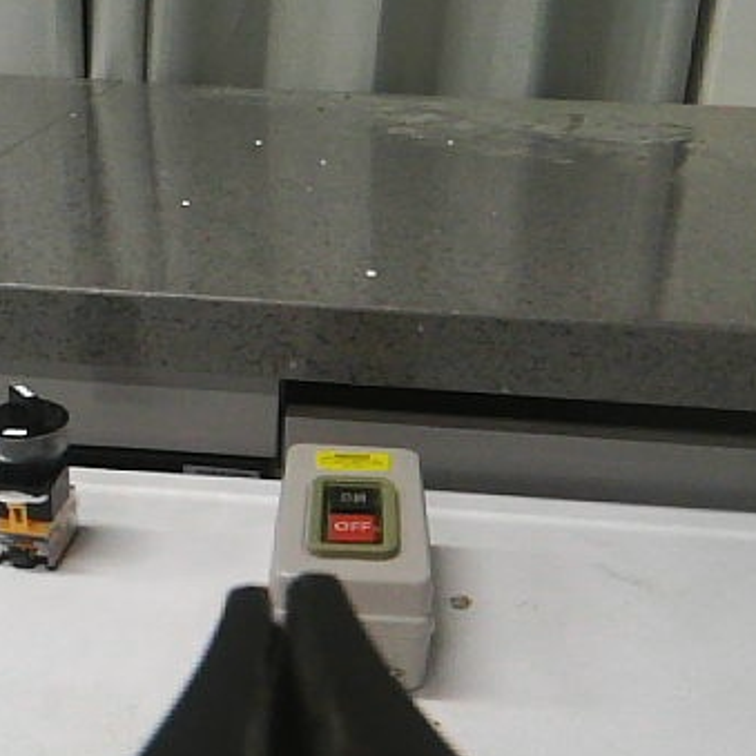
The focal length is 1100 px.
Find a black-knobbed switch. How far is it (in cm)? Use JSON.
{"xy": [27, 480], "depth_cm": 44.5}
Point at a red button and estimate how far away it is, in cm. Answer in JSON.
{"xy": [355, 529], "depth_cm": 40.2}
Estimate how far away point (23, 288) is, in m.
0.507
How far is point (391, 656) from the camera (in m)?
0.387
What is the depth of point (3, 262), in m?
0.544
